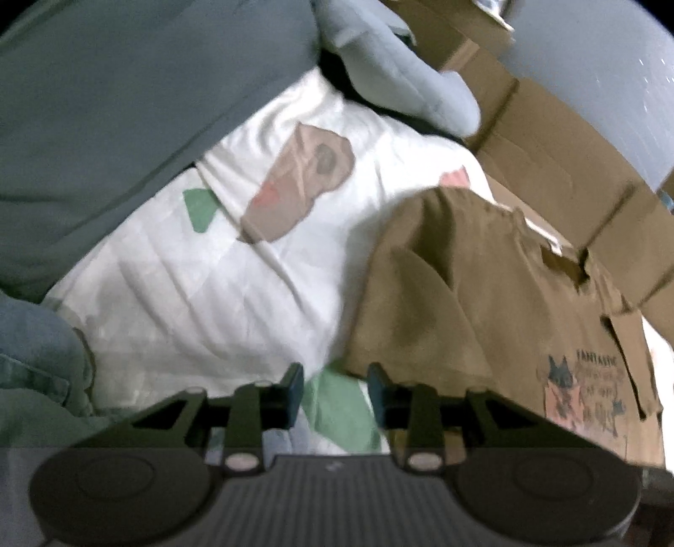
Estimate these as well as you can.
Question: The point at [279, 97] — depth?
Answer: It's about 28.1 centimeters away.

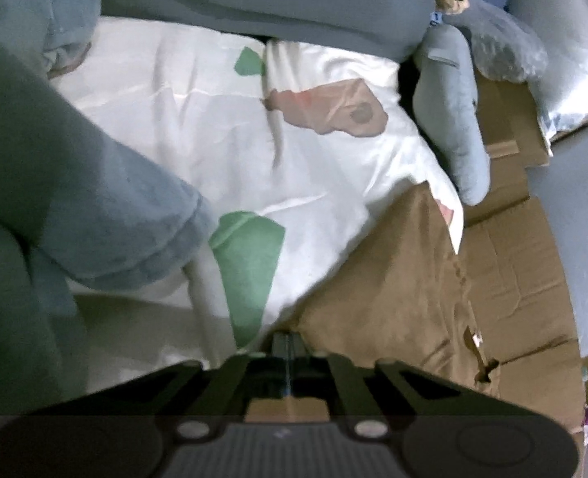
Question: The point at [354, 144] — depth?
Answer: It's about 28.8 centimeters away.

